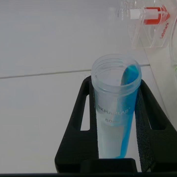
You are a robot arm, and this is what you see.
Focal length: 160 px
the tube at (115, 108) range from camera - 109 millimetres
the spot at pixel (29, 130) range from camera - 355 millimetres
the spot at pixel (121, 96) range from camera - 102 millimetres
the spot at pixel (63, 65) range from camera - 426 millimetres
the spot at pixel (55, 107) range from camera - 377 millimetres
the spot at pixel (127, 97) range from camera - 103 millimetres
